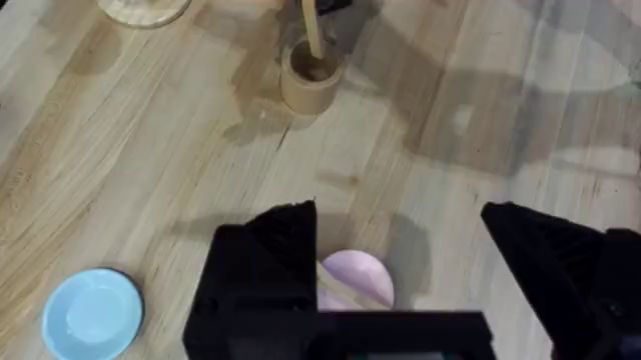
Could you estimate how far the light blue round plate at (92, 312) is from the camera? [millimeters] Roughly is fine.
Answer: 315 millimeters
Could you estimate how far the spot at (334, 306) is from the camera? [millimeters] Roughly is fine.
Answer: 339 millimeters
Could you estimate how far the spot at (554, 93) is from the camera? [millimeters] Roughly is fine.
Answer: 420 millimeters
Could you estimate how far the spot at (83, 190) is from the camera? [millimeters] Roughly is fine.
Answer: 340 millimeters
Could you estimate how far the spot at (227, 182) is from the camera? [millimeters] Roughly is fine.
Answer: 356 millimeters
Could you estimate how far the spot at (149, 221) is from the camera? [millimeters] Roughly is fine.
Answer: 340 millimeters
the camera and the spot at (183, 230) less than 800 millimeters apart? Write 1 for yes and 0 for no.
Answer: 1
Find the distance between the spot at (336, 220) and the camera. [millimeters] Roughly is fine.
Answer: 360 millimeters
